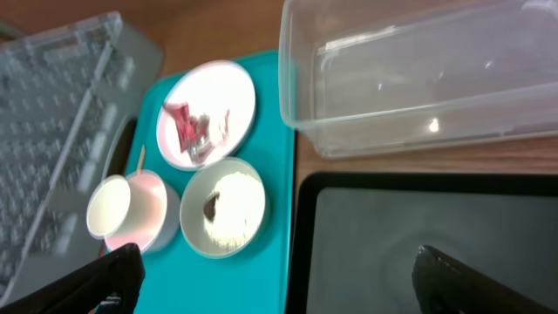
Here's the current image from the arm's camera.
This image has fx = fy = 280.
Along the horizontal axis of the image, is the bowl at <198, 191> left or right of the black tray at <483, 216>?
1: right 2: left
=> 2
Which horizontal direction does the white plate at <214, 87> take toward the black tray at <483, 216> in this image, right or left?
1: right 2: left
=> 1
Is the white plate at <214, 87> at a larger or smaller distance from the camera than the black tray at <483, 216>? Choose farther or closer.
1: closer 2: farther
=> 2
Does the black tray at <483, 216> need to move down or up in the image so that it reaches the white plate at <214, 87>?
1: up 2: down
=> 1
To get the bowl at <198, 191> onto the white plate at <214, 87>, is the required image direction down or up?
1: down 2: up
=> 2
